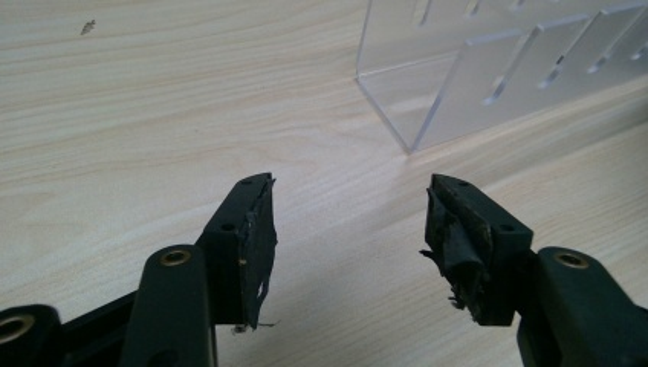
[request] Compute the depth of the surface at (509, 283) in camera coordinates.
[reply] roughly 2.9 inches
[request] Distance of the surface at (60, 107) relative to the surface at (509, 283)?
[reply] roughly 8.6 inches
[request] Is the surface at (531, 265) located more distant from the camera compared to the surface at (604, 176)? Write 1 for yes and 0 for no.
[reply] 0
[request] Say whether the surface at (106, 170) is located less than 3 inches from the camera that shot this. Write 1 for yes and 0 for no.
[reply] 0
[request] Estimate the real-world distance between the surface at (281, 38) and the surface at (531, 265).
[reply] roughly 8.2 inches
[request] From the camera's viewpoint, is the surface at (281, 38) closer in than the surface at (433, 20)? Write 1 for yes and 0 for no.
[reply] 0
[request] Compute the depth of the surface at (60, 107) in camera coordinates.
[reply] roughly 6.9 inches
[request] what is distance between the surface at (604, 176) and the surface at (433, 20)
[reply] roughly 5.2 inches
